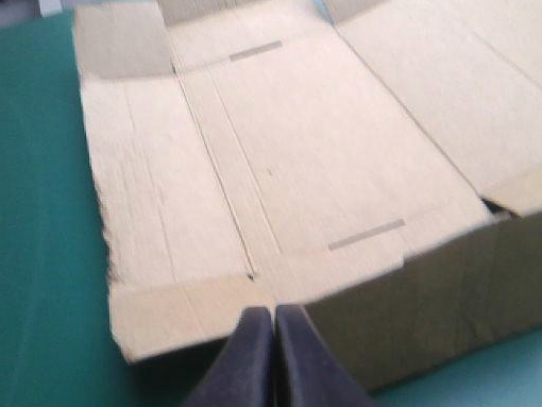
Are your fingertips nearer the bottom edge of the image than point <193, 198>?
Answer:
yep
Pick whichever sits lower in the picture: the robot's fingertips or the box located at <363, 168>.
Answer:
the robot's fingertips
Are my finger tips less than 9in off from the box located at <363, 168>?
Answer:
nope
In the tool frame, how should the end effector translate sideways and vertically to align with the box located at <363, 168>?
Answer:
right: 3.1in, then down: 1.9in
